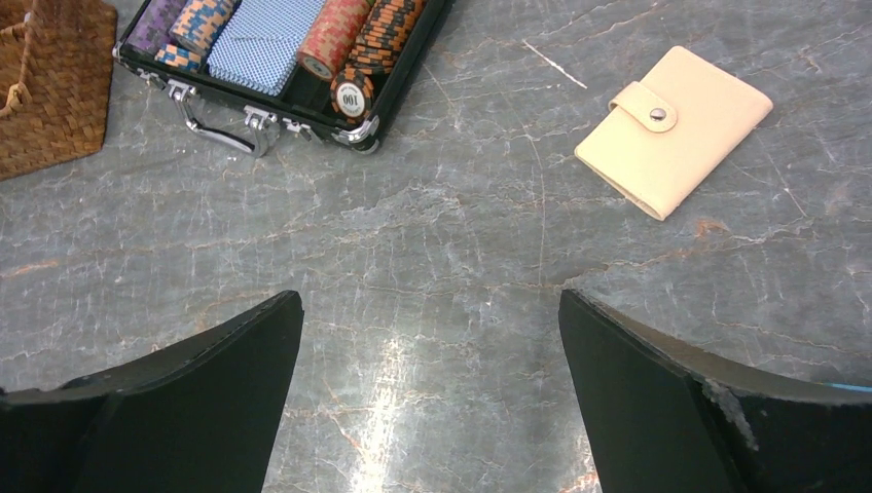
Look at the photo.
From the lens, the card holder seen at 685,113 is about 11.6 in away.
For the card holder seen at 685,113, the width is 4.2 in.
